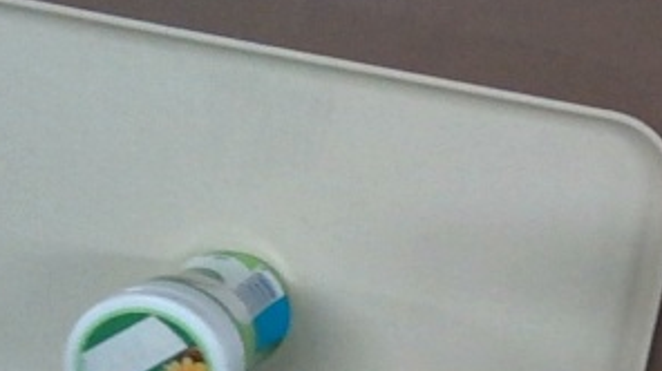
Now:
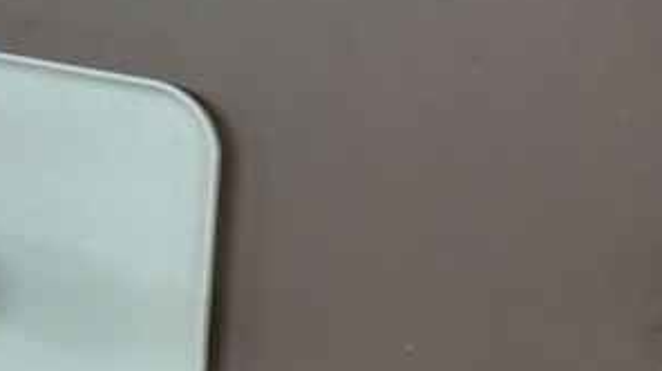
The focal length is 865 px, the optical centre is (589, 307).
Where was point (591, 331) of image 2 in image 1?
out of view
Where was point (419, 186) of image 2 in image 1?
out of view
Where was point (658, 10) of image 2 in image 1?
out of view
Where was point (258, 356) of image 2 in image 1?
out of view
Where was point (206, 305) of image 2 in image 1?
out of view
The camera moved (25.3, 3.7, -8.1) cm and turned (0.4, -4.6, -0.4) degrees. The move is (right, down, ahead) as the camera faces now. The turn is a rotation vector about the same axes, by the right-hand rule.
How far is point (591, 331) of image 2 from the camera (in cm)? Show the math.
Same point in image 1: out of view, so can't triangulate
Depth by eye ≈ 46.1 cm
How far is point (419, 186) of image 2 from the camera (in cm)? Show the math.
Same point in image 1: out of view, so can't triangulate
Depth by eye ≈ 44.3 cm
